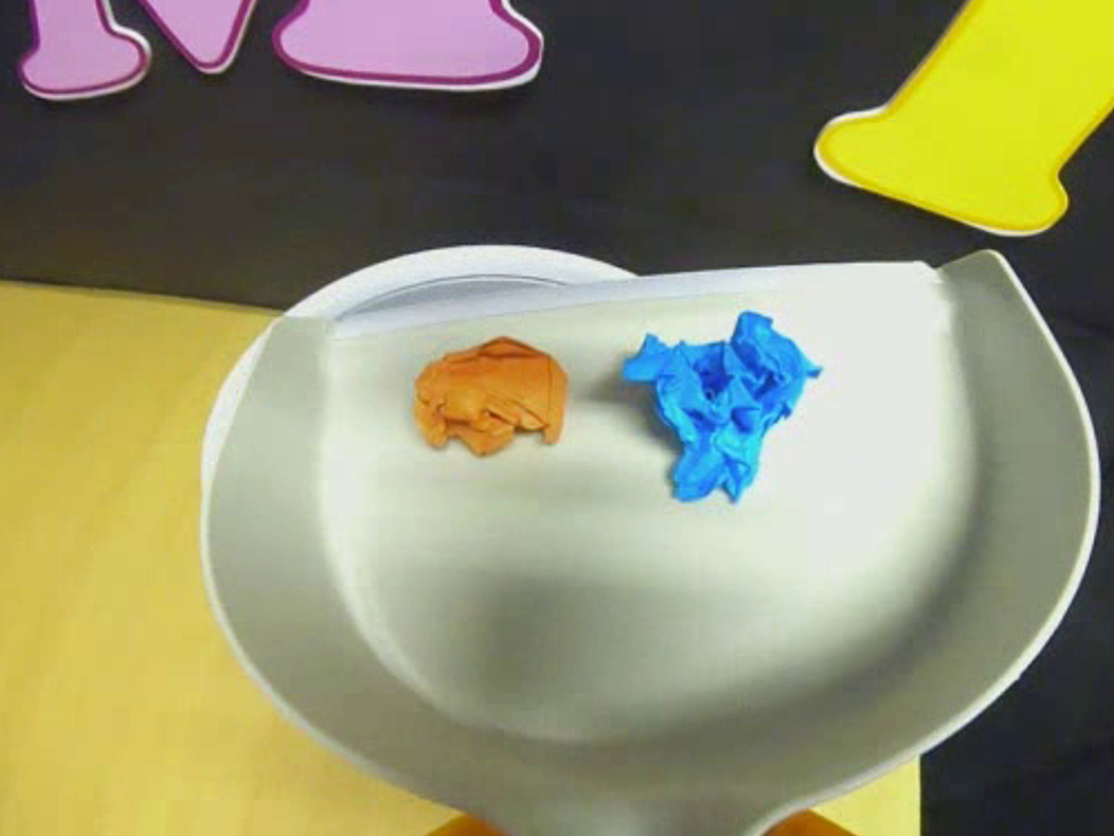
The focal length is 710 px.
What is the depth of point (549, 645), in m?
0.146
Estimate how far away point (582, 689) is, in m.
0.141
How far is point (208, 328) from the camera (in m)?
0.346
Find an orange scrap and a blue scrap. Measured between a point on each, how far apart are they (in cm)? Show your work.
Orange scrap: at (495, 391), depth ~ 16.7 cm
Blue scrap: at (731, 380), depth ~ 15.9 cm
Difference across the image ~ 5.5 cm
Depth difference = 16.7 - 15.9 = 0.8 cm
Straight-line distance = sqrt(difference across the image**2 + depth difference**2) = sqrt(5.5**2 + 0.8**2) = 5.6 cm
